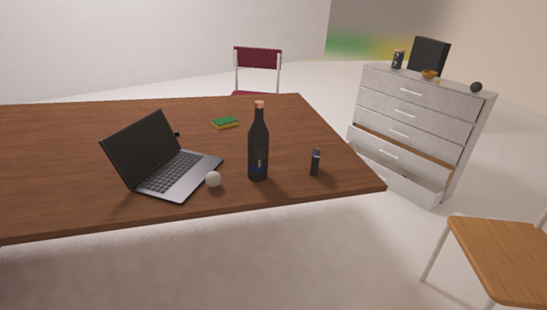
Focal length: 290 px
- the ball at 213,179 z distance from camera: 102 cm
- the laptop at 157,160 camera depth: 112 cm
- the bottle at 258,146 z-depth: 101 cm
